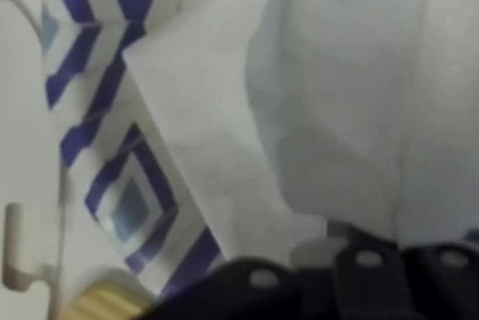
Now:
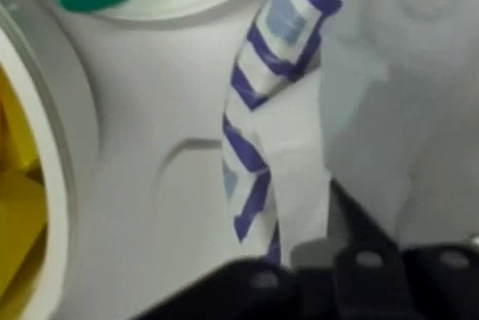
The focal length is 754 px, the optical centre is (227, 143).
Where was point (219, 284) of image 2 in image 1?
on the gripper
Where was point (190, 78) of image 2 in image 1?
out of view
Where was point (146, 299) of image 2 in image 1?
out of view
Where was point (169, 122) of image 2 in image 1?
out of view
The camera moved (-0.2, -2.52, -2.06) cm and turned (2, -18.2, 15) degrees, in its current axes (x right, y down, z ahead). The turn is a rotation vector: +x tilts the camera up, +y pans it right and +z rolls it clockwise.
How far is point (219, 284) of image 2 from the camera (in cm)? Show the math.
In image 1: it moves with the camera, so can't triangulate
Depth: about 11.9 cm
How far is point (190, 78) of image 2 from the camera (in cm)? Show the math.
In image 1: out of view, so can't triangulate
Depth: about 24.2 cm
